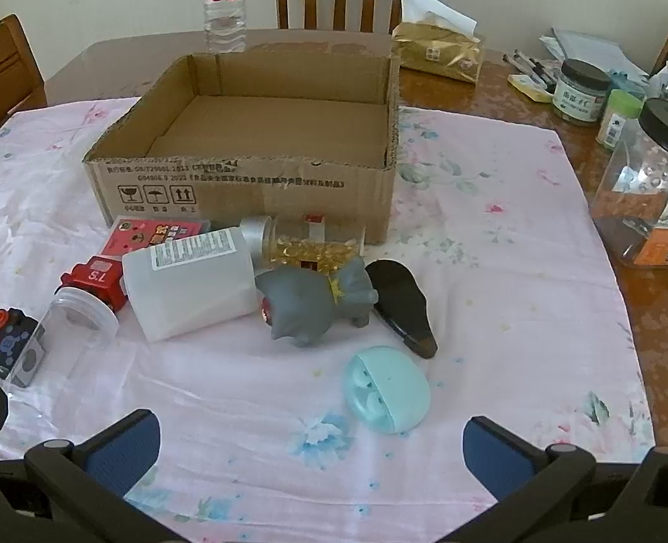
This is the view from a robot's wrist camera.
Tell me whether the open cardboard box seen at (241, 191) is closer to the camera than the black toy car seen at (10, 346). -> No.
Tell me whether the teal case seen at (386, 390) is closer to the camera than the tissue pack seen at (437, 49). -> Yes.
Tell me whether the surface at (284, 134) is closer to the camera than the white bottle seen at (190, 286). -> No.
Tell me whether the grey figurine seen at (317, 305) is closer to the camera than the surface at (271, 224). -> Yes.
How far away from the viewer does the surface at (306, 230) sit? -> The camera is 33.9 centimeters from the surface at (306, 230).
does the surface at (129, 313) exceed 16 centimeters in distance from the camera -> Yes.
